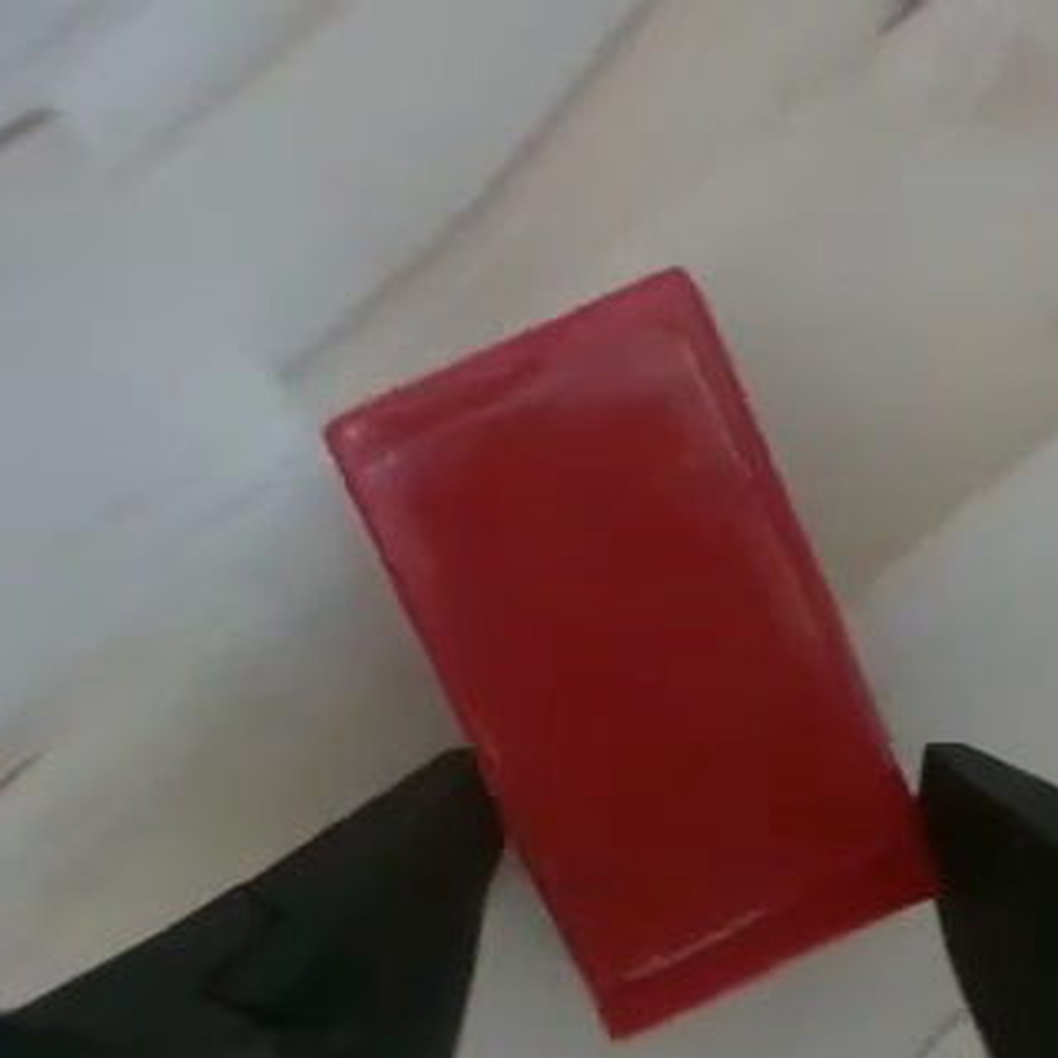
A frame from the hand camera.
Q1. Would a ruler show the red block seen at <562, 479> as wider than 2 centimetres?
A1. yes

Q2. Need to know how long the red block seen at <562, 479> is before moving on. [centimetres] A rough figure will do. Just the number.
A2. 6

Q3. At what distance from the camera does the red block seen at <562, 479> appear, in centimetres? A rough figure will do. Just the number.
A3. 9

